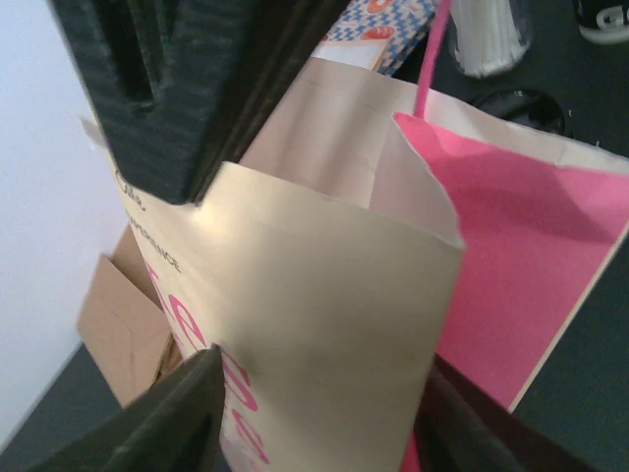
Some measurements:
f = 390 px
how far behind the spot at (152,49), depth-wise, is the spot at (25,453) (centimetres)?
roughly 41.2 centimetres
Let me know the depth of the spot at (134,154). I need it in centimetres.
roughly 6.2 centimetres
What's the range from the camera to the spot at (516,38) (centimetres)?
roughly 35.3 centimetres
Report the depth value at the spot at (43,410). I need it in centimetres.
roughly 49.7 centimetres
For my depth test, please say which of the spot at (491,61) and the spot at (360,46) is the farther object.
the spot at (360,46)
